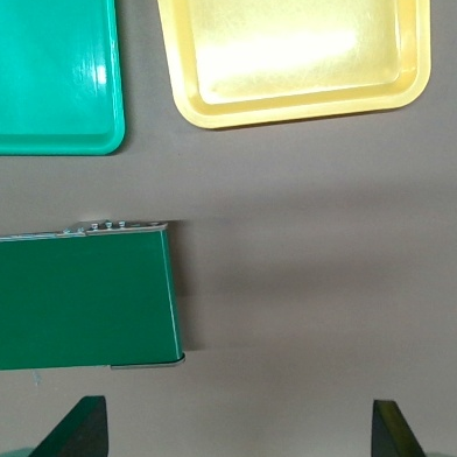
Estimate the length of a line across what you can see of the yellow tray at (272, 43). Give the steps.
True span ≈ 26.7 cm
Edges: (166, 46), (429, 46)
Apparent span = 429 - 166 = 263 px
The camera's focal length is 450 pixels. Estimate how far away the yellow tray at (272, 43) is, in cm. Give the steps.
Distance = focal length · true span / apparent span = 450 · 26.7 / 263 = 45.7 cm
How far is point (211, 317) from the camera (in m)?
0.561
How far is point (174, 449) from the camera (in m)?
0.615
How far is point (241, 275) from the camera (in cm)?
54.6
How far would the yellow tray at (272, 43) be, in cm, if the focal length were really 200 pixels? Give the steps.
Distance = focal length · true span / apparent span = 200 · 26.7 / 263 = 20.3 cm
